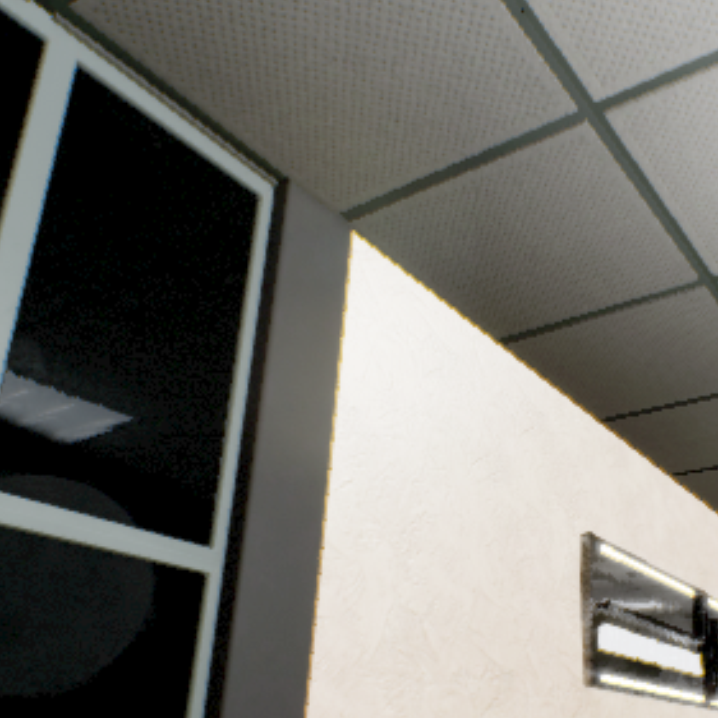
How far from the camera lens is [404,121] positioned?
2.58 meters

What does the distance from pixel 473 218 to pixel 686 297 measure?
951 mm

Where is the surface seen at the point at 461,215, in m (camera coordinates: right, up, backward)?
(0.38, 0.47, -2.93)

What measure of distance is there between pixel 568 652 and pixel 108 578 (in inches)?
88.4

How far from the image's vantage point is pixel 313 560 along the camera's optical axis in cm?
251

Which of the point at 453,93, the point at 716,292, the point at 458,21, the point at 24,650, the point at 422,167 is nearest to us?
the point at 24,650

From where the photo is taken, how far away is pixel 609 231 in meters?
2.88

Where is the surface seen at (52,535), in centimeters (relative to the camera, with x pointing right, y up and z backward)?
(-69, -43, -206)

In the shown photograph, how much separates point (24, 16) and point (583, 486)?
2.92 metres

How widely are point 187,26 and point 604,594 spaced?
9.61 ft

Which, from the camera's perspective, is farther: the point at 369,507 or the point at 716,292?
the point at 716,292

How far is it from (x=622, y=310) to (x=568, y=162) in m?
0.91

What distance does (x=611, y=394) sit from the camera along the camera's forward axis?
13.1 ft

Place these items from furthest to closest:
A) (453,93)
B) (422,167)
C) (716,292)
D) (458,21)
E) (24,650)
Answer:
(716,292), (422,167), (453,93), (458,21), (24,650)

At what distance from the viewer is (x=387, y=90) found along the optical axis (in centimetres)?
249

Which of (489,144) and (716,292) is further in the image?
(716,292)

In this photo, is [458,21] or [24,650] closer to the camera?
[24,650]

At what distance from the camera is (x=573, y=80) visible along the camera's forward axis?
7.74 feet

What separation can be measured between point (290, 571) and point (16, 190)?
1.17 metres

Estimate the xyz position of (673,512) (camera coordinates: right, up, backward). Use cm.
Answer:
(202, -98, -491)

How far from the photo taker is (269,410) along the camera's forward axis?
8.37 ft

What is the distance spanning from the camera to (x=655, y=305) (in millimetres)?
3244

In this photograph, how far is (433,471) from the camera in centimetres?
312
